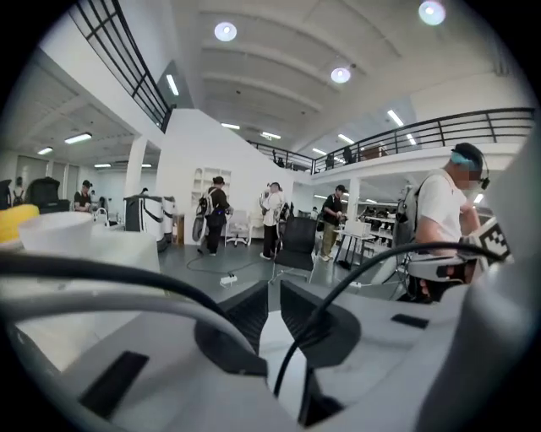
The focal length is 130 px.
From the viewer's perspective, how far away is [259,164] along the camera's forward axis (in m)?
3.48

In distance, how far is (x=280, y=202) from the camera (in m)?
2.50

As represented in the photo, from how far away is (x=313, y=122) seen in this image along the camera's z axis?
4.68m

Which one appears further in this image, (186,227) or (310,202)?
(310,202)

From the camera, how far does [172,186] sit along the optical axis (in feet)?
8.86

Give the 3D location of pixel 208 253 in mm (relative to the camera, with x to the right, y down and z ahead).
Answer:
(-1326, 773, 2425)

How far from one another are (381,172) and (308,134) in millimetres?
3755

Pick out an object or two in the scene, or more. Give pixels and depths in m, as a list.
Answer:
- black chair (298, 245): 1.848 m

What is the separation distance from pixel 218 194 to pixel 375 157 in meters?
4.06

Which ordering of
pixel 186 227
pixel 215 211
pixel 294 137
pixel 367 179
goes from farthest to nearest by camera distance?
pixel 294 137, pixel 367 179, pixel 186 227, pixel 215 211

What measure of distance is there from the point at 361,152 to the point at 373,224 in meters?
2.23

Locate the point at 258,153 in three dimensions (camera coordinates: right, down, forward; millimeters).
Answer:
(-405, -1831, 3431)

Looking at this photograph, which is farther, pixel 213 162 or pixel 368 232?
pixel 213 162

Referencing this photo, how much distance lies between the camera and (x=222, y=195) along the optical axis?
2.23m

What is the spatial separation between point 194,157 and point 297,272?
11.774 ft

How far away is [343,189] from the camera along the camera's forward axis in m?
2.75

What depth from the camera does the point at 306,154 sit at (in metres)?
5.51

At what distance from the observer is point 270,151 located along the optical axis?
4953 mm
